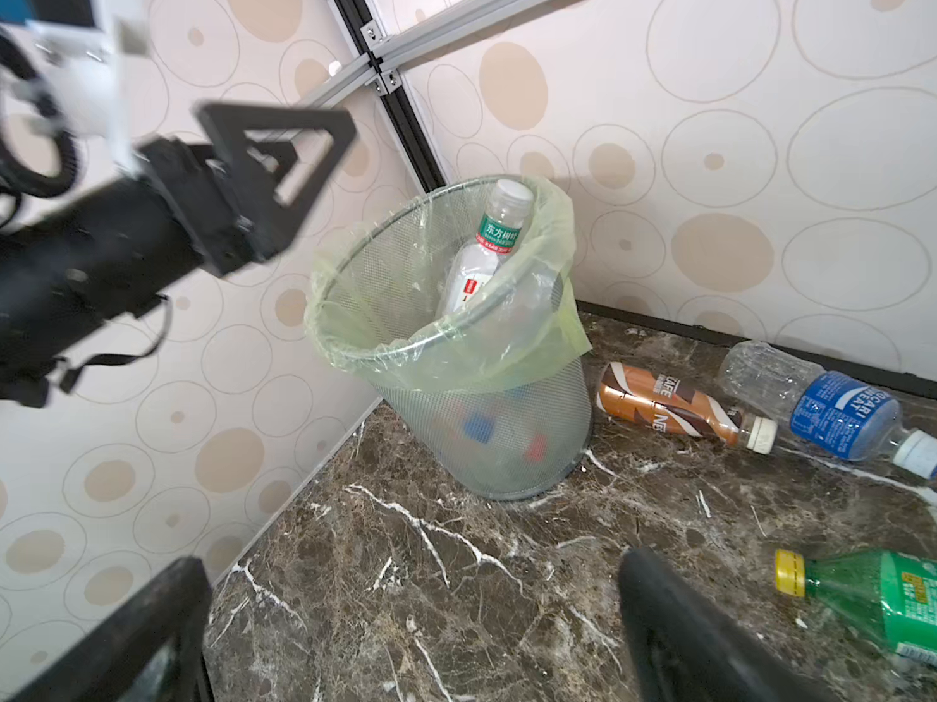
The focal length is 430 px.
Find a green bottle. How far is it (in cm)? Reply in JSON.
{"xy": [896, 585], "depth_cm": 28.4}
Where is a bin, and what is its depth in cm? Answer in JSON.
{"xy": [479, 375], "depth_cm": 34.0}
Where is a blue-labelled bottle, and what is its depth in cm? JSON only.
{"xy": [841, 414], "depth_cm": 36.5}
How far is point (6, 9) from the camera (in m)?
0.18
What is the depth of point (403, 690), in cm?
43.4
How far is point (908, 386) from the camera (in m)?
0.42
